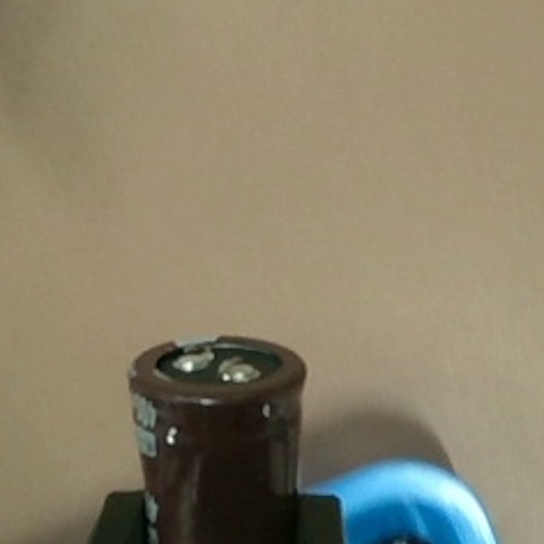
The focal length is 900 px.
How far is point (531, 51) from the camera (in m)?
0.35
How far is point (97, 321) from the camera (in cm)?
36.1
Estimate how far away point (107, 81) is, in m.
0.35
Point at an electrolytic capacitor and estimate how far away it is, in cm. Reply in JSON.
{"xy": [217, 542], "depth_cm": 14.2}
